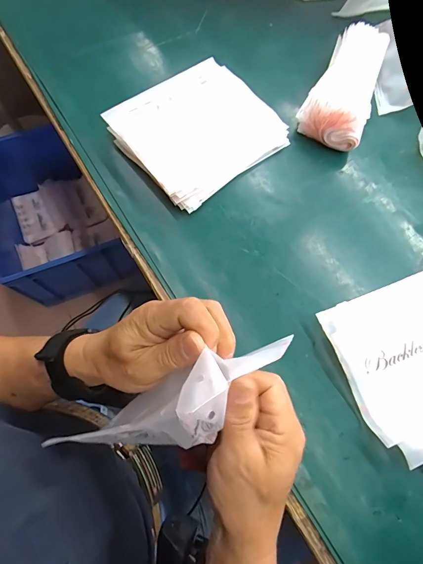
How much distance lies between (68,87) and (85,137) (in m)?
0.104

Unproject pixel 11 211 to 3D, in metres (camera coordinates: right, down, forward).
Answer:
(-0.723, -0.254, 1.208)

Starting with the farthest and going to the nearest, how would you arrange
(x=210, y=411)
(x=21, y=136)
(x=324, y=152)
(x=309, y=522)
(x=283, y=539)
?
(x=21, y=136)
(x=283, y=539)
(x=324, y=152)
(x=309, y=522)
(x=210, y=411)

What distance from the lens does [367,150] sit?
1.586ft

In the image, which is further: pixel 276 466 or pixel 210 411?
pixel 276 466

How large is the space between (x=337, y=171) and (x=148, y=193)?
0.263m

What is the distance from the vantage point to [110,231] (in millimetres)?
1218

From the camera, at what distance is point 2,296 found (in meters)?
1.233

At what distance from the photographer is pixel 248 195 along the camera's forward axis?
0.444 meters

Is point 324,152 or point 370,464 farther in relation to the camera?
point 324,152

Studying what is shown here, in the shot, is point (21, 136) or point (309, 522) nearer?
point (309, 522)

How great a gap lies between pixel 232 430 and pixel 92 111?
438 mm

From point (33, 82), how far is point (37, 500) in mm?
537

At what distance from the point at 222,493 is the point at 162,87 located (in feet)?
1.583

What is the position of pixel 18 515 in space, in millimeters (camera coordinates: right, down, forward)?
(-118, 143, 205)

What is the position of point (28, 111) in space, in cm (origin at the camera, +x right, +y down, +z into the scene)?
(-74.1, -69.1, 135.6)

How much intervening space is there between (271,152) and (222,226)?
13.5cm

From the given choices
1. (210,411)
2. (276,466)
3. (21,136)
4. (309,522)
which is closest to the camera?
(210,411)

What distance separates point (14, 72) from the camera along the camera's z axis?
1249 millimetres

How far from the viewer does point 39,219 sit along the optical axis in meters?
1.232

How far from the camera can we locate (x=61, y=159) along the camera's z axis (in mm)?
1176

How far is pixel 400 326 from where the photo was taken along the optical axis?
0.375 m

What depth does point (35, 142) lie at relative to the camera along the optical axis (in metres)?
1.081
